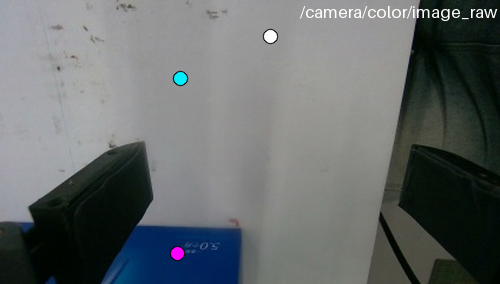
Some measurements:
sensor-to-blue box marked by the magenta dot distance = 21.7 centimeters.
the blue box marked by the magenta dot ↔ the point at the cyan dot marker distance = 14.8 centimeters.
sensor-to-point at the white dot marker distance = 20.5 centimeters.
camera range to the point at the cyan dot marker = 21.5 centimeters.
